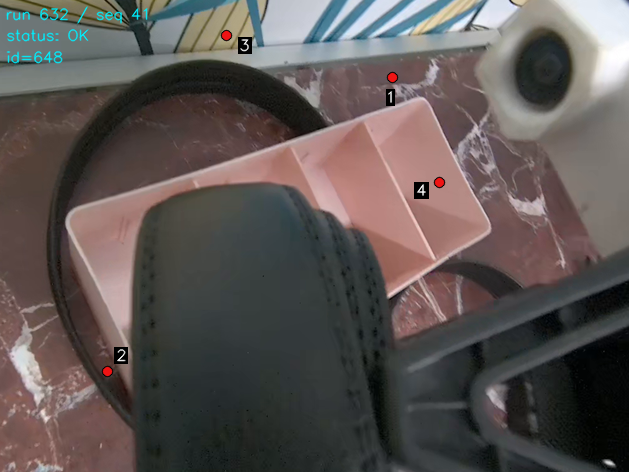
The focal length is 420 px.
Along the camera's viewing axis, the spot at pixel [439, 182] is 0.357m out.
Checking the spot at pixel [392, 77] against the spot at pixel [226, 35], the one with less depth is the spot at pixel [226, 35].
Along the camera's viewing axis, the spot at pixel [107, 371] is 0.241m out.
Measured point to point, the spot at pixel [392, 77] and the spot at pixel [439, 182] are 0.160m apart.
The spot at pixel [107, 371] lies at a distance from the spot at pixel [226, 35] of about 0.285m.
